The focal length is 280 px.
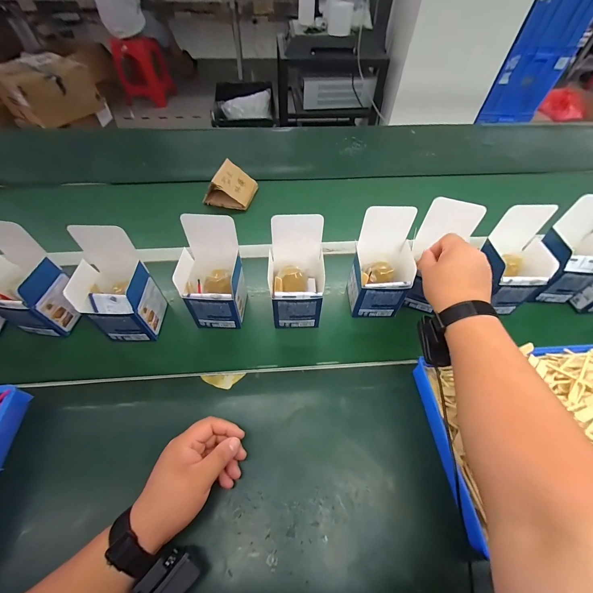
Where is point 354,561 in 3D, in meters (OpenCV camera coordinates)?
(0.067, 0.307, 0.320)

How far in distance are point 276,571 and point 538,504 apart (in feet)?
0.897

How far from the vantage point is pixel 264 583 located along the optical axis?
0.302 m

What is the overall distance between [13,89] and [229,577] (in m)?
2.623

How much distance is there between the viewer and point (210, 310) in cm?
45.3

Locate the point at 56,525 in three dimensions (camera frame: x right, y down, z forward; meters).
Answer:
(-0.308, 0.293, 0.354)

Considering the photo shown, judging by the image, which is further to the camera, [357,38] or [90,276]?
[357,38]

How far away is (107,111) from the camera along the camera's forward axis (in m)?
2.062

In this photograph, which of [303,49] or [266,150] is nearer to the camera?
[266,150]

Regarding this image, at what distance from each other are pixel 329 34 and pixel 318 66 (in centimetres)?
19.2

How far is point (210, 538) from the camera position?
1.061ft

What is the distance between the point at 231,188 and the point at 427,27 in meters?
1.817

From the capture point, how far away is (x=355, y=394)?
1.407ft

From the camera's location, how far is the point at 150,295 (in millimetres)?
457

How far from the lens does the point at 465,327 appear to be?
0.317 meters

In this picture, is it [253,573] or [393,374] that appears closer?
[253,573]

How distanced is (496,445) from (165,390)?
42.7cm

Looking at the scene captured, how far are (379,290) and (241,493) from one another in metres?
0.350

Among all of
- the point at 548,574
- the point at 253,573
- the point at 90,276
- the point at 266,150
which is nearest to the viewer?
the point at 548,574

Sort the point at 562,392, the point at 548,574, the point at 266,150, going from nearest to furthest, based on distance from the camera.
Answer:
the point at 548,574, the point at 562,392, the point at 266,150

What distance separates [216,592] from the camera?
29.2cm

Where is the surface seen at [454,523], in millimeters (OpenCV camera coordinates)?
(188, 271, 329)

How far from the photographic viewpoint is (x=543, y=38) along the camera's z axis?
65.95 inches
